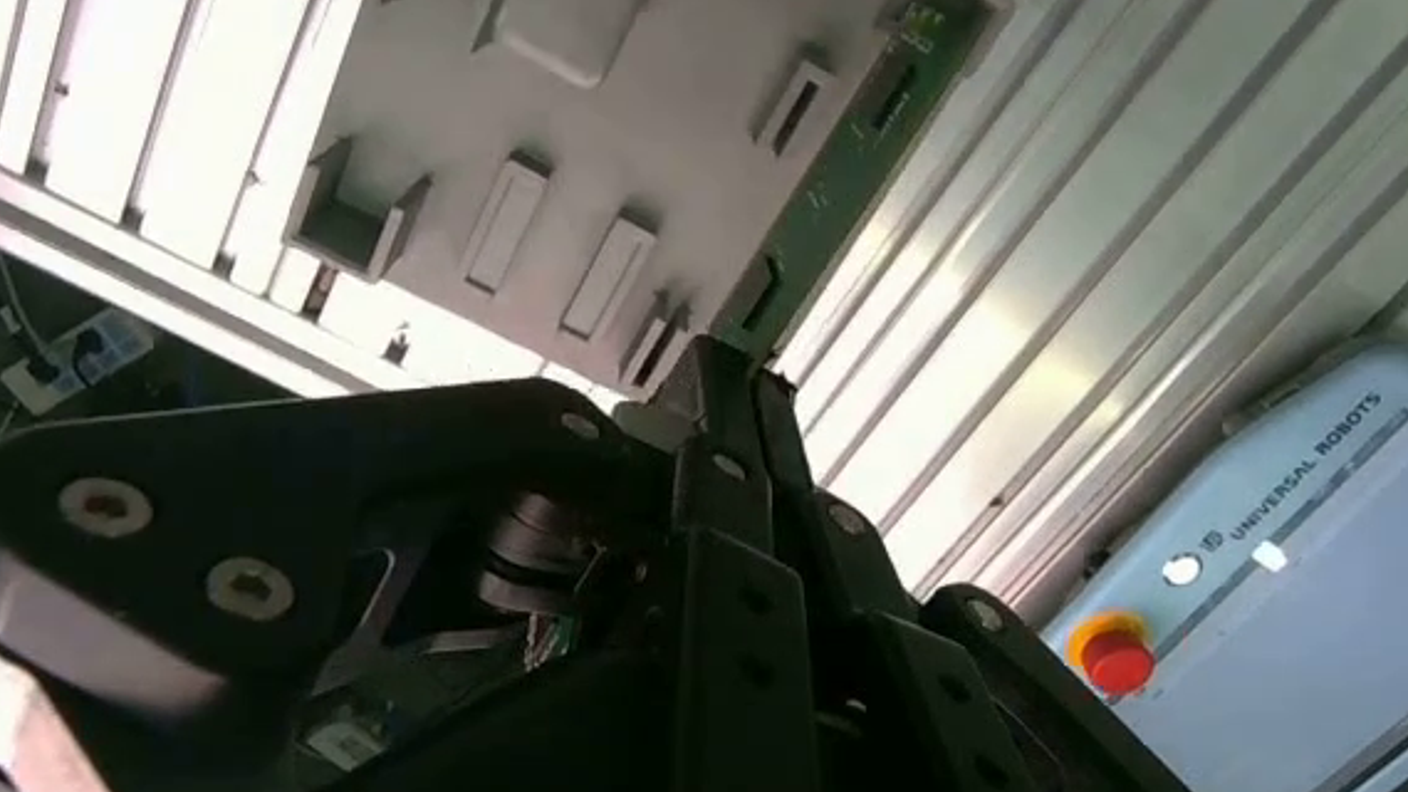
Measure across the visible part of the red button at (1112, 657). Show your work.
Actual size ≈ 3.1 cm
Opposite edges: (1092, 637), (1141, 686)
Size in pixels = √((1141 - 1092)² + (686 - 637)²) = 69 px
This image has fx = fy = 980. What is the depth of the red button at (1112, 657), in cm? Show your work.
Distance = focal length · actual size / size in pixels = 980 · 3.1 / 69 = 44.0 cm
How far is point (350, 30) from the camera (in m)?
0.37
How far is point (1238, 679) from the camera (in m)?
0.48
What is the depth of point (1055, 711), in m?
0.11
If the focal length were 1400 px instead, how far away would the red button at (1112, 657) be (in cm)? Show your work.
Distance = focal length · actual size / size in pixels = 1400 · 3.1 / 69 = 62.9 cm
